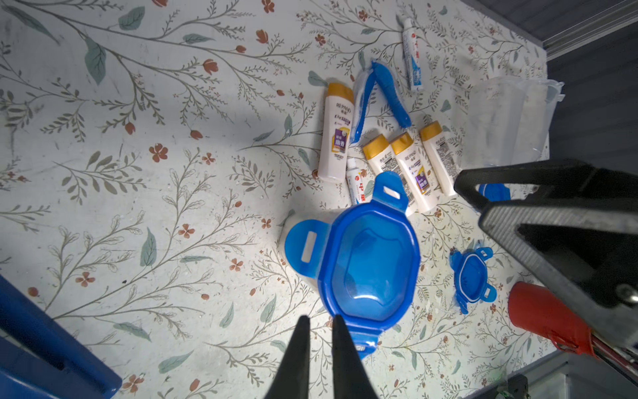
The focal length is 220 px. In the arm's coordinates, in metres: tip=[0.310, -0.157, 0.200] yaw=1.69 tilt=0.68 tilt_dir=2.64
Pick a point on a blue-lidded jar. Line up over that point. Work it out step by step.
Blue-lidded jar: at (360, 255)
Going straight down, the gripper lands at: (251, 257)
Offset right in the image ≈ 0.046 m
Offset up in the image ≈ 0.020 m
Image right, in the arm's axes = (cos(yaw), sin(yaw)) = (cos(1.69), sin(1.69)) = (-0.119, 0.993)
Image up, in the arm's axes = (-sin(yaw), cos(yaw)) = (-0.993, -0.119)
Move = offset right × image right + offset up × image up = 0.046 × (-0.119, 0.993) + 0.020 × (-0.993, -0.119) = (-0.025, 0.043) m
Goal = tip + move = (0.310, -0.157) + (-0.025, 0.043) = (0.285, -0.114) m
Length of the move = √((-0.025)² + 0.043²) = 0.050 m
Lined up already (within 0.02 m)? 0.050 ≥ 0.02, so no
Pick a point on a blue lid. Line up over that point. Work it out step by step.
Blue lid: at (473, 287)
Going straight down, the gripper lands at: (251, 257)
Offset right in the image ≈ 0.401 m
Offset up in the image ≈ -0.082 m
Image right, in the arm's axes = (cos(yaw), sin(yaw)) = (cos(1.69), sin(1.69)) = (-0.119, 0.993)
Image up, in the arm's axes = (-sin(yaw), cos(yaw)) = (-0.993, -0.119)
Move = offset right × image right + offset up × image up = 0.401 × (-0.119, 0.993) + (-0.082) × (-0.993, -0.119) = (0.034, 0.408) m
Goal = tip + move = (0.310, -0.157) + (0.034, 0.408) = (0.344, 0.251) m
Length of the move = √(0.034² + 0.408²) = 0.409 m
Lined up already (within 0.02 m)? 0.409 ≥ 0.02, so no
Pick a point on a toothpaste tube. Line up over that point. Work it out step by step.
Toothpaste tube: at (410, 49)
Going straight down, the gripper lands at: (251, 257)
Offset right in the image ≈ 0.237 m
Offset up in the image ≈ 0.292 m
Image right, in the arm's axes = (cos(yaw), sin(yaw)) = (cos(1.69), sin(1.69)) = (-0.119, 0.993)
Image up, in the arm's axes = (-sin(yaw), cos(yaw)) = (-0.993, -0.119)
Move = offset right × image right + offset up × image up = 0.237 × (-0.119, 0.993) + 0.292 × (-0.993, -0.119) = (-0.318, 0.201) m
Goal = tip + move = (0.310, -0.157) + (-0.318, 0.201) = (-0.008, 0.044) m
Length of the move = √((-0.318)² + 0.201²) = 0.376 m
Lined up already (within 0.02 m)? 0.376 ≥ 0.02, so no
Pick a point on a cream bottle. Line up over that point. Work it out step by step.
Cream bottle: at (340, 98)
Going straight down, the gripper lands at: (251, 257)
Offset right in the image ≈ 0.102 m
Offset up in the image ≈ 0.184 m
Image right, in the arm's axes = (cos(yaw), sin(yaw)) = (cos(1.69), sin(1.69)) = (-0.119, 0.993)
Image up, in the arm's axes = (-sin(yaw), cos(yaw)) = (-0.993, -0.119)
Move = offset right × image right + offset up × image up = 0.102 × (-0.119, 0.993) + 0.184 × (-0.993, -0.119) = (-0.195, 0.079) m
Goal = tip + move = (0.310, -0.157) + (-0.195, 0.079) = (0.115, -0.078) m
Length of the move = √((-0.195)² + 0.079²) = 0.210 m
Lined up already (within 0.02 m)? 0.210 ≥ 0.02, so no
